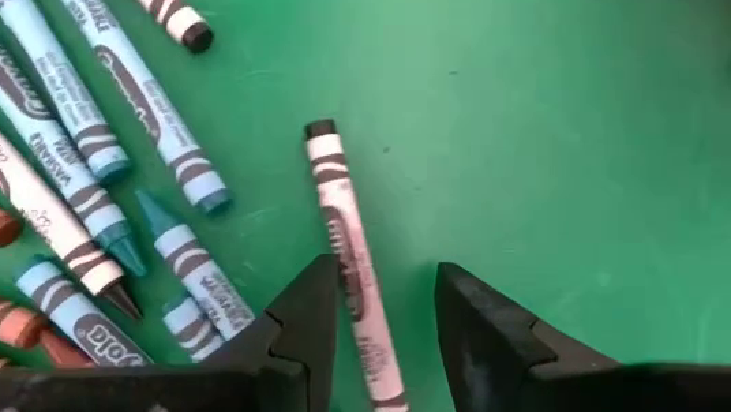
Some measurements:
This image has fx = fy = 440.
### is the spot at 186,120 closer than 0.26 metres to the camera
Yes.

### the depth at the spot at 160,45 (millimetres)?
113 millimetres.

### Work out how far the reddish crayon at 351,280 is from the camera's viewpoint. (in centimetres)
10.9 centimetres.

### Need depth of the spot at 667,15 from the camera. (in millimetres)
127 millimetres.

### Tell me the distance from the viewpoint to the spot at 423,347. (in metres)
0.117 metres.

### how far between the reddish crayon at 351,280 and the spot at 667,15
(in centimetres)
11.4 centimetres.

